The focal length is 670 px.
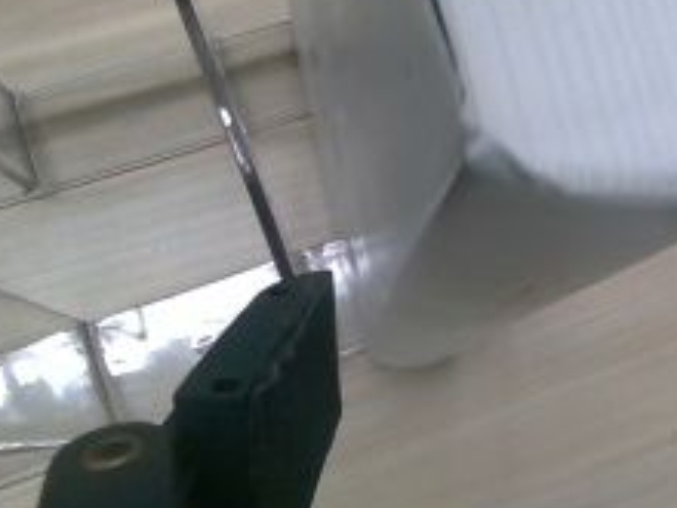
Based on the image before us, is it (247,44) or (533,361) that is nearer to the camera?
(533,361)

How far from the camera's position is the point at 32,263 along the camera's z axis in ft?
0.884

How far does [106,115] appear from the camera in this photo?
0.924ft

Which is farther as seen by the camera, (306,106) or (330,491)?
(306,106)

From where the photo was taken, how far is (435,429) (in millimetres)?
259

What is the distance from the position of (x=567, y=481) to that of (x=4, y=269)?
228 mm

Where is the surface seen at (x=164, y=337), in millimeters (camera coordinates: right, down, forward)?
(-63, 31, 264)

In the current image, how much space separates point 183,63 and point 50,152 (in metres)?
0.061

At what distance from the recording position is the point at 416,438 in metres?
0.258

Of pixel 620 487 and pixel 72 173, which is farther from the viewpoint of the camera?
pixel 72 173

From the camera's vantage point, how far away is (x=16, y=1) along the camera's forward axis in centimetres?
29.4

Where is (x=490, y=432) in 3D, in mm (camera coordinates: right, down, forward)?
(61, 71, 258)

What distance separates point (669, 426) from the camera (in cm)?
25.6

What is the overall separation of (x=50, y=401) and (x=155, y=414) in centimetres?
3.6

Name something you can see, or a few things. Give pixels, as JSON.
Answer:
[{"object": "book", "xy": [576, 78]}]

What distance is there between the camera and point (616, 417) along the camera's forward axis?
0.844 feet

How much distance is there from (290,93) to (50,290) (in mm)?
119

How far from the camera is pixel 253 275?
269 millimetres
